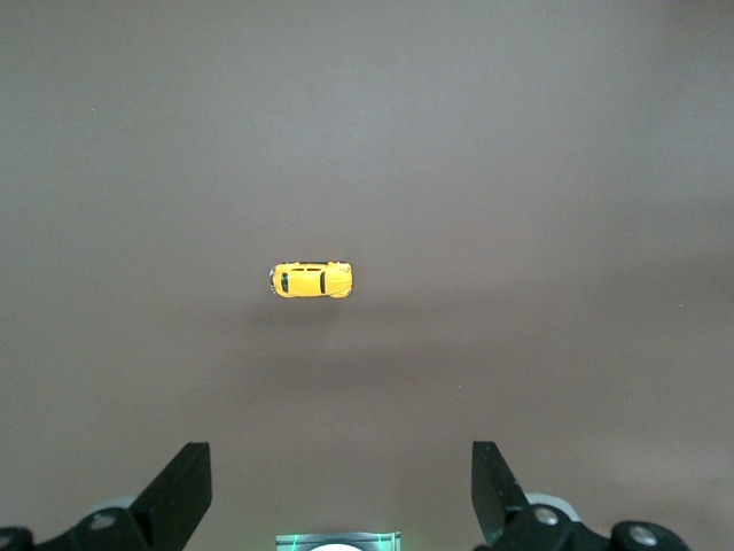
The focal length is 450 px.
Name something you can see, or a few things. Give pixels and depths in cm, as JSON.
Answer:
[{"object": "car", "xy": [311, 279], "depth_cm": 58.3}]

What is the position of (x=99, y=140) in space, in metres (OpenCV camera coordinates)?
(-0.352, -0.181, 0.572)

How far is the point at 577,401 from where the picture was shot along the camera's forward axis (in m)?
0.663

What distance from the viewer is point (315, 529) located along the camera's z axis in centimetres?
69.1

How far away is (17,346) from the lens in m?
0.620

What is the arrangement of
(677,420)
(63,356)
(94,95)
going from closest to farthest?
1. (94,95)
2. (63,356)
3. (677,420)

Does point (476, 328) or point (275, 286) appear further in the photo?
point (476, 328)

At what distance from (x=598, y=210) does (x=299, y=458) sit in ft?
1.832

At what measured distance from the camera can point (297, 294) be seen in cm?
58.9

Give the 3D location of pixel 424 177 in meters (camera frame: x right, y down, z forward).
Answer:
(0.073, -0.137, 0.593)

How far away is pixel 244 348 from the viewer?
632mm

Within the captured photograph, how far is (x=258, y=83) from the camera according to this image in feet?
1.850

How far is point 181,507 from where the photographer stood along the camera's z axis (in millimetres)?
129

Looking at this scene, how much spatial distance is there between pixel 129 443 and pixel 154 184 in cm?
38.3

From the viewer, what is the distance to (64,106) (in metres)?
0.562

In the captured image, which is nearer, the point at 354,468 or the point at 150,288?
the point at 150,288

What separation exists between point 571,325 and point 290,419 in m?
0.432

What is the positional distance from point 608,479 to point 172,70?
85.9 cm
